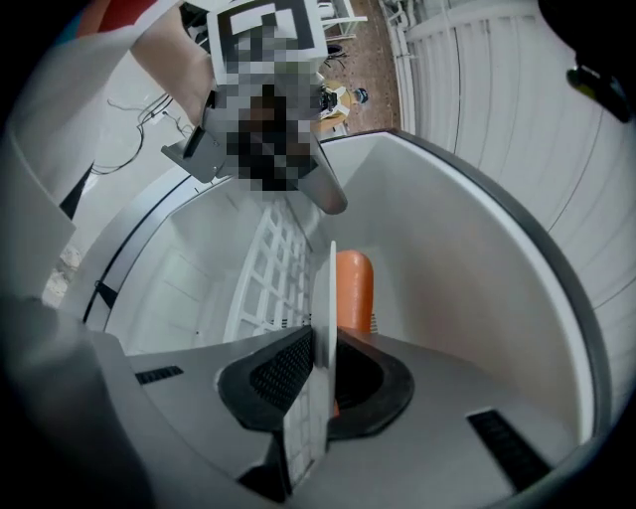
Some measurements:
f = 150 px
Input: For this image, determine the depth of point (x=395, y=134). (Unit: meters) Roughly is fine.
Output: about 0.14 metres
Input: For this image, determine the depth of the orange food at (x=355, y=289). (Unit: meters) Roughly is fine.
Output: about 0.12 metres
Input: For this image, determine the depth of point (x=200, y=231). (Unit: meters) Roughly is fine.
Output: about 0.25 metres
Input: For this image, determine the depth of point (x=215, y=298). (Unit: meters) Roughly is fine.
Output: about 0.31 metres
